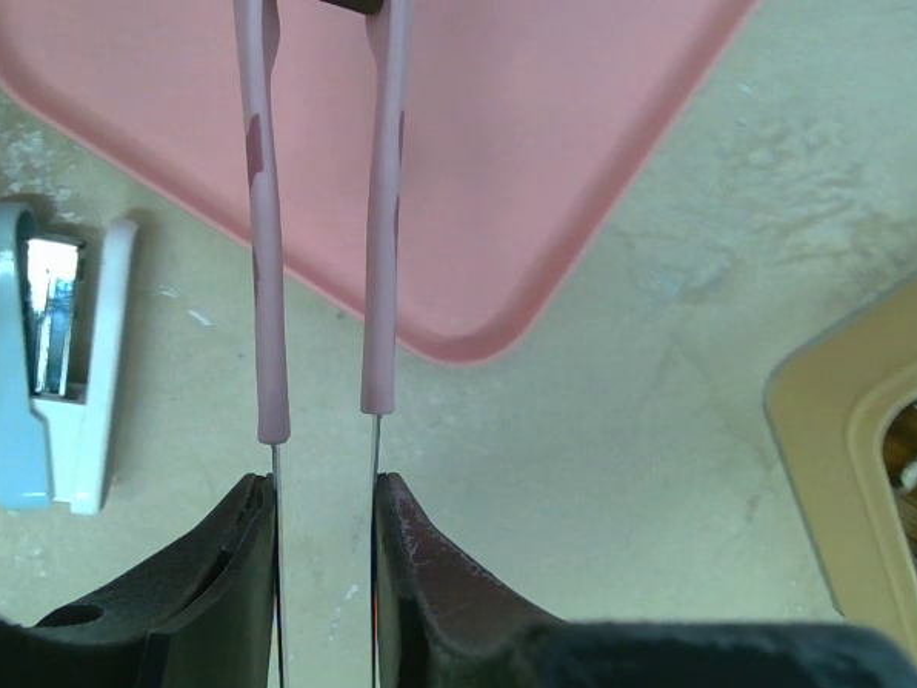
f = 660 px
To get my fingers lined up with the pink tray at (x=554, y=83), which way and how far do I move sideways? [centimetres]
7.9 to the right
how far ahead of the gripper tips is the pink tray at (x=554, y=83) along its axis
[centimetres] Digits only.
16.3
